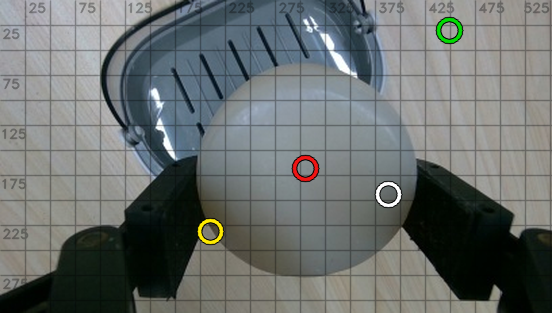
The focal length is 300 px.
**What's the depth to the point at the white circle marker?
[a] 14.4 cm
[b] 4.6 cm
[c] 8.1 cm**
[c] 8.1 cm

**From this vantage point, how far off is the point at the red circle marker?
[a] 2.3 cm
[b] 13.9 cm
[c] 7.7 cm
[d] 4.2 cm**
[c] 7.7 cm

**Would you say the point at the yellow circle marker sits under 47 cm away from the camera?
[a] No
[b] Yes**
[b] Yes

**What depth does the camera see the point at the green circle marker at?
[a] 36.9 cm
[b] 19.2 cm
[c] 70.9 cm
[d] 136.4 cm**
[b] 19.2 cm

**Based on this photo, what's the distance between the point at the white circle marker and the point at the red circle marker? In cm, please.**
2.5 cm

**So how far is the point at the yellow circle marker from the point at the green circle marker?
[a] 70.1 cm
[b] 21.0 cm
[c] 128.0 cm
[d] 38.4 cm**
[b] 21.0 cm

